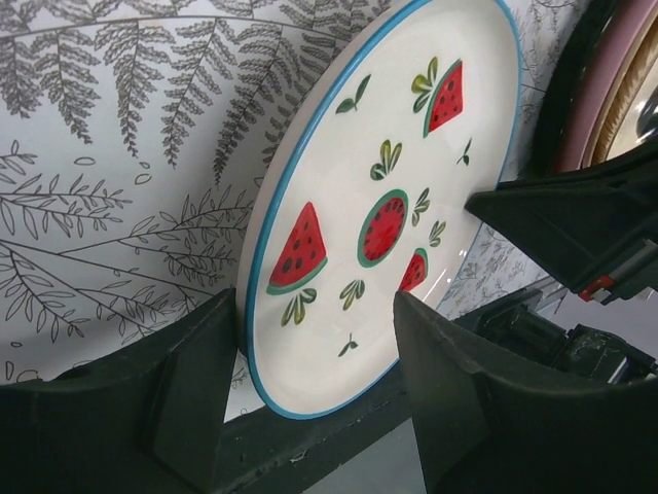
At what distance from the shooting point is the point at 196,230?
0.145m

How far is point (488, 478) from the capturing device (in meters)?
0.070

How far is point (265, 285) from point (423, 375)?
0.070m

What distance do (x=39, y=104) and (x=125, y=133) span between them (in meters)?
0.021

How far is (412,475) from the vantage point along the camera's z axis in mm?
566

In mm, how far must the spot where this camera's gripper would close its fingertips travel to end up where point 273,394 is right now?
55

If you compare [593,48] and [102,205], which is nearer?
[102,205]

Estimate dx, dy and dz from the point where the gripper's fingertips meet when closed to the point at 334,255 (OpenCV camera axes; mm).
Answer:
(8, -16, 36)

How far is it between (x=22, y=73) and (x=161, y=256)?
6.5cm

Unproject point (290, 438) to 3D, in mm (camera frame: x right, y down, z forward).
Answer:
(-20, 123, 263)

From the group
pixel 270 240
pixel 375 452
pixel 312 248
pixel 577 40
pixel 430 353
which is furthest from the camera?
pixel 375 452

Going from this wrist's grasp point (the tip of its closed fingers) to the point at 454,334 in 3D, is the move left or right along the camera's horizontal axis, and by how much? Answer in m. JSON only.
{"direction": "right", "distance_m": 0.034}

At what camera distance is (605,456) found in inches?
1.73

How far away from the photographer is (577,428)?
0.157ft

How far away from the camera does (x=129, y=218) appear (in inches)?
4.95

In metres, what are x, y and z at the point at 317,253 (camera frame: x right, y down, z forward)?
(-0.002, 0.001, 0.173)

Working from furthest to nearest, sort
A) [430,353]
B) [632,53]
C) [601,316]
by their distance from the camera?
[601,316]
[632,53]
[430,353]

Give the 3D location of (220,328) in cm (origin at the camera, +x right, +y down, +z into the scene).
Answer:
(-3.0, 2.3, 11.9)

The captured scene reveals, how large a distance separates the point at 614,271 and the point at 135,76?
25.7cm

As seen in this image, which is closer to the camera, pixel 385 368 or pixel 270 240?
pixel 270 240

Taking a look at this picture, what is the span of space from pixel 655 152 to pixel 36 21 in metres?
0.287

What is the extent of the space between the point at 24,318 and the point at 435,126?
185 mm

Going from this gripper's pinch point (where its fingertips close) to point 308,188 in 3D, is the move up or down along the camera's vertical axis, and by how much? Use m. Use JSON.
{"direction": "up", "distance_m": 0.041}

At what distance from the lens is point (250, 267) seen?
0.129m

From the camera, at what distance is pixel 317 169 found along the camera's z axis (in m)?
0.150

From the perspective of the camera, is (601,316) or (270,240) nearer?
(270,240)

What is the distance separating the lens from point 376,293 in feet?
0.771
